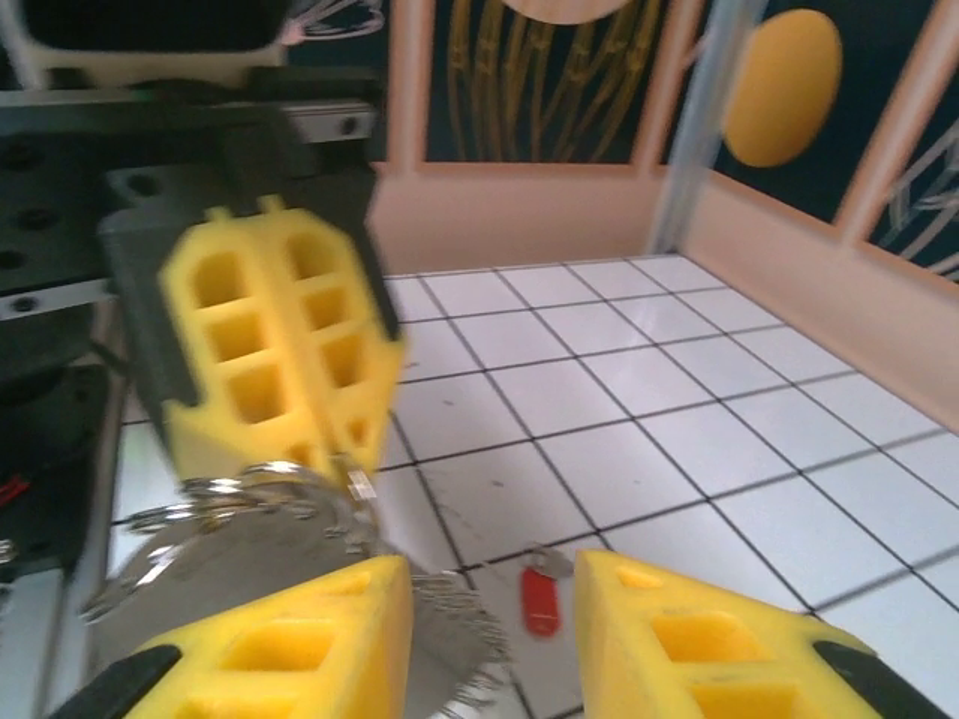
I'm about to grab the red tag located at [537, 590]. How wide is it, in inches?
Around 0.9 in.

